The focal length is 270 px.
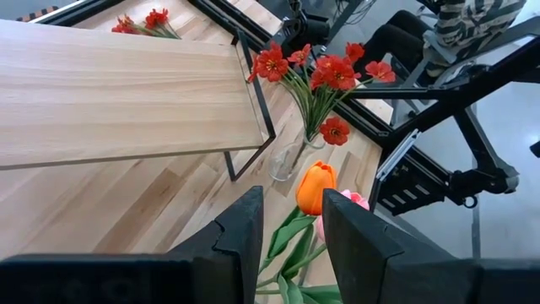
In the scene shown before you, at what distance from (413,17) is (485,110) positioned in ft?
6.900

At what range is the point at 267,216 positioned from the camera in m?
0.525

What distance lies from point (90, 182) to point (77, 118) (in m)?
0.149

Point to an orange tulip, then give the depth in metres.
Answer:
(315,187), 0.224 metres

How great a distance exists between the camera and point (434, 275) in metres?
0.048

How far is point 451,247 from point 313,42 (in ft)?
6.384

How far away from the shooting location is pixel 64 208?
1.299 ft

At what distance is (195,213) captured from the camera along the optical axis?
18.56 inches

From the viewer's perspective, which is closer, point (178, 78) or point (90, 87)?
point (90, 87)

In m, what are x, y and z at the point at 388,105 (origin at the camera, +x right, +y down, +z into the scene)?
(0.364, -0.150, 0.848)

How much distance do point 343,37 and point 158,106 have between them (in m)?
2.434

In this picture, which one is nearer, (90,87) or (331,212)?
(331,212)

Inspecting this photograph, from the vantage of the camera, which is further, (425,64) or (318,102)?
(425,64)

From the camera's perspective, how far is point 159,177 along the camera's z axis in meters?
0.472

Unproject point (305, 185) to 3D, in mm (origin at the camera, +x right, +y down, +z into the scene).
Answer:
(28, 27, 231)

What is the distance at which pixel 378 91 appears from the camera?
2.136ft

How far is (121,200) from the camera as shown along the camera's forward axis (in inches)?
17.04

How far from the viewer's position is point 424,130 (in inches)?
25.85
